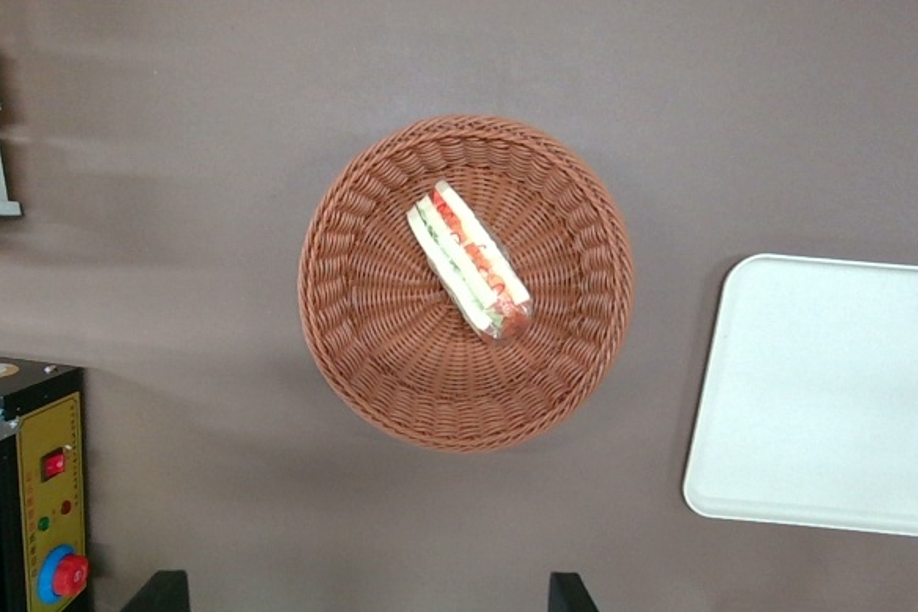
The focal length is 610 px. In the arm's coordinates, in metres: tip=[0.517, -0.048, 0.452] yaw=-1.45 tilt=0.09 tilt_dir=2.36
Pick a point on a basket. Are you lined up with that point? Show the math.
Basket: at (395, 350)
Going straight down, the gripper lands at: (435, 340)
Offset right in the picture: about -0.039 m
Offset up in the picture: about -0.009 m
Picture right, in the arm's axes = (cos(yaw), sin(yaw)) = (cos(-1.45), sin(-1.45)) = (0.121, -0.993)
Picture up, in the arm's axes = (-sin(yaw), cos(yaw)) = (0.993, 0.121)
Move = offset right * picture right + offset up * picture up = -0.039 * (0.121, -0.993) + (-0.009) * (0.993, 0.121) = (-0.014, 0.038) m
Goal = tip + move = (0.517, -0.048) + (-0.014, 0.038) = (0.503, -0.010) m
Distance to move = sqrt((-0.014)^2 + 0.038^2) = 0.040 m
Lined up (within 0.02 m)? 0.040 >= 0.02, so no
